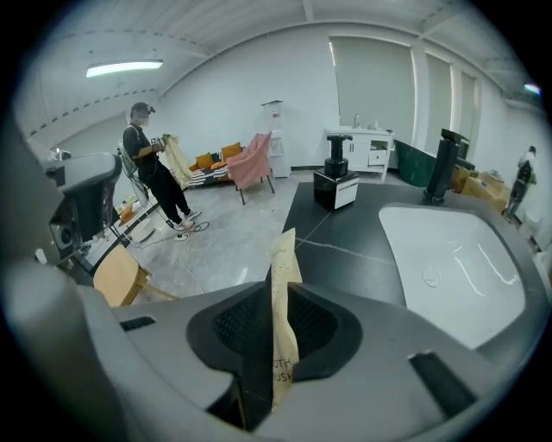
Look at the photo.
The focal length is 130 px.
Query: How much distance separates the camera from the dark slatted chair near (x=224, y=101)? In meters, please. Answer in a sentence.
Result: I don't see a dark slatted chair.
Query: Using depth, how far is the surface at (x=318, y=141) from the surface at (x=341, y=118)? In meters, please. Tell me briefly.
Result: Around 0.58 m, point to point.
Query: Find the distance between the pink-draped chair and the camera. In meters, please. Tell me briefly.
Result: 1.69 m from the camera.
